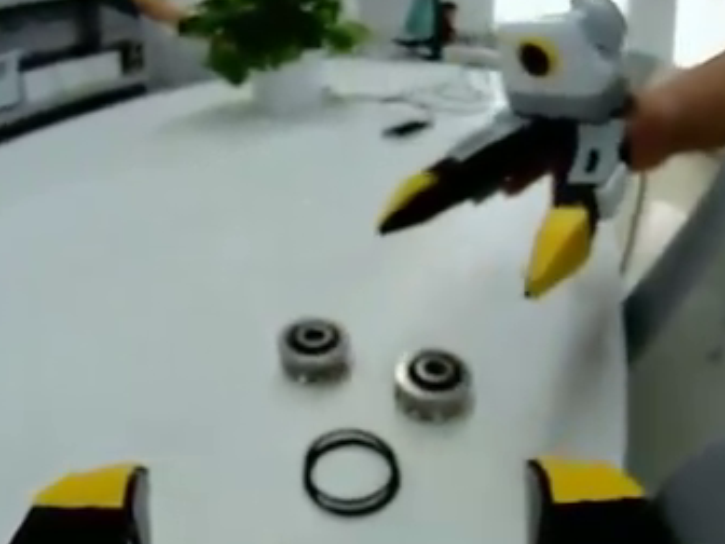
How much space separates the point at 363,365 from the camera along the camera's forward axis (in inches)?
10.57

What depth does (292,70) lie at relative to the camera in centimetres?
82.5

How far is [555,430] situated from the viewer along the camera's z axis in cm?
22.3

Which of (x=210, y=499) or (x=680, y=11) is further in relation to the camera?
(x=680, y=11)

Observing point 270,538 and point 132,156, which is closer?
point 270,538

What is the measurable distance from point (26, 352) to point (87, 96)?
2.690m

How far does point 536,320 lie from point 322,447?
178 millimetres

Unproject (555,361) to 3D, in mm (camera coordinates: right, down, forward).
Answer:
(124, 57, 272)

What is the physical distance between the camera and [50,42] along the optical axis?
6.616ft

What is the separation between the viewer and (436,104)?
96.2cm

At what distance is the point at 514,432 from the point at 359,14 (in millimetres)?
5444

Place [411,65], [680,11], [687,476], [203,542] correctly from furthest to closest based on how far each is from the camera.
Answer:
[680,11]
[411,65]
[687,476]
[203,542]

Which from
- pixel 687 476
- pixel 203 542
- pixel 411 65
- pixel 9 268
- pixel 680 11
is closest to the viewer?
pixel 203 542

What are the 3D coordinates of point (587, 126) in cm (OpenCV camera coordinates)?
(14.0, -8.8, 24.9)

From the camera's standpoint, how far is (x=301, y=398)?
0.244m

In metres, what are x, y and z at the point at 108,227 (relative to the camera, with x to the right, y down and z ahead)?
(-0.261, -0.045, 0.421)

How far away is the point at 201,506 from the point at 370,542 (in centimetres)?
7.7

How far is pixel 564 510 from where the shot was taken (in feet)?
0.278

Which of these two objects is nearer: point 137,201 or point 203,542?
point 203,542

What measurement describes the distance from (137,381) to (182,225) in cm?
21.8

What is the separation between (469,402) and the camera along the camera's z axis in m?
0.244

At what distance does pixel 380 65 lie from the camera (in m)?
1.619

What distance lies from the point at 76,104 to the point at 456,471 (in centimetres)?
288.3
